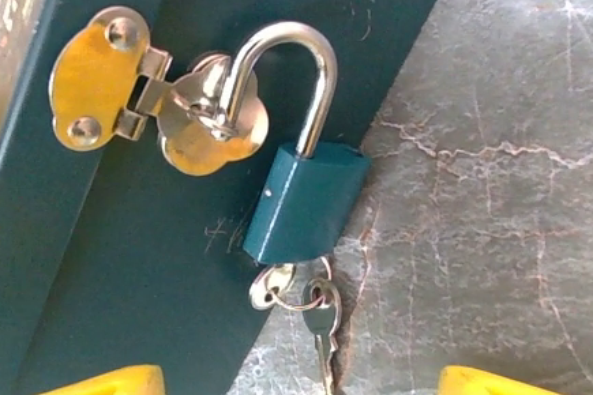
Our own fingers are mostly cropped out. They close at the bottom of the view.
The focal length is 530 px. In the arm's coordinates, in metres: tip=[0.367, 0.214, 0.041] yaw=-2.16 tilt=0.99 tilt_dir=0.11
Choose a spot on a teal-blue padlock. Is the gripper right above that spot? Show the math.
Teal-blue padlock: pixel (303, 203)
Where the gripper would land: (389, 380)
Offset right in the image: about -0.004 m
Offset up in the image: about 0.036 m
Image right, in the arm's axes = (cos(yaw), sin(yaw)) = (cos(-2.16), sin(-2.16)) = (-0.556, -0.831)
Image up, in the arm's axes = (-sin(yaw), cos(yaw)) = (0.831, -0.556)
Move = offset right * image right + offset up * image up = -0.004 * (-0.556, -0.831) + 0.036 * (0.831, -0.556) = (0.032, -0.017) m
Goal = tip + move = (0.367, 0.214) + (0.032, -0.017) = (0.399, 0.197) m
Distance to move = sqrt(0.032^2 + (-0.017)^2) = 0.036 m
Lined up (within 0.02 m)? 0.036 >= 0.02, so no
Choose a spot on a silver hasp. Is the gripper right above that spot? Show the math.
Silver hasp: pixel (126, 94)
Where the gripper would land: (389, 380)
Offset right in the image: about -0.006 m
Offset up in the image: about 0.047 m
Image right, in the arm's axes = (cos(yaw), sin(yaw)) = (cos(-2.16), sin(-2.16)) = (-0.556, -0.831)
Image up, in the arm's axes = (-sin(yaw), cos(yaw)) = (0.831, -0.556)
Move = offset right * image right + offset up * image up = -0.006 * (-0.556, -0.831) + 0.047 * (0.831, -0.556) = (0.042, -0.021) m
Goal = tip + move = (0.367, 0.214) + (0.042, -0.021) = (0.409, 0.193) m
Distance to move = sqrt(0.042^2 + (-0.021)^2) = 0.047 m
Lined up (within 0.02 m)? 0.047 >= 0.02, so no
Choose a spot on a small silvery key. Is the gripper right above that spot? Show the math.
Small silvery key: pixel (276, 285)
Where the gripper would land: (389, 380)
Offset right in the image: about -0.025 m
Offset up in the image: about 0.021 m
Image right, in the arm's axes = (cos(yaw), sin(yaw)) = (cos(-2.16), sin(-2.16)) = (-0.556, -0.831)
Image up, in the arm's axes = (-sin(yaw), cos(yaw)) = (0.831, -0.556)
Move = offset right * image right + offset up * image up = -0.025 * (-0.556, -0.831) + 0.021 * (0.831, -0.556) = (0.031, 0.009) m
Goal = tip + move = (0.367, 0.214) + (0.031, 0.009) = (0.398, 0.223) m
Distance to move = sqrt(0.031^2 + 0.009^2) = 0.032 m
Lined up (within 0.02 m)? 0.032 >= 0.02, so no
